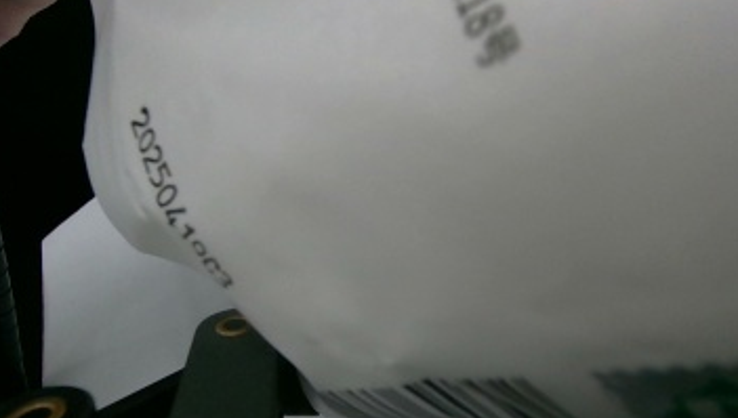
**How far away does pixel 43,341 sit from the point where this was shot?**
26.2 cm

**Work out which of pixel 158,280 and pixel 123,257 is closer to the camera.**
pixel 158,280

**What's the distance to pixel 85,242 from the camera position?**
32.1 cm

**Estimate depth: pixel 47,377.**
23.2 cm

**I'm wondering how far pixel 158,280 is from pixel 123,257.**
5.4 cm

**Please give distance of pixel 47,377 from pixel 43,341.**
3.8 cm

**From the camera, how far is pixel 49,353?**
24.7 cm

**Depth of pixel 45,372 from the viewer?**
23.6 cm

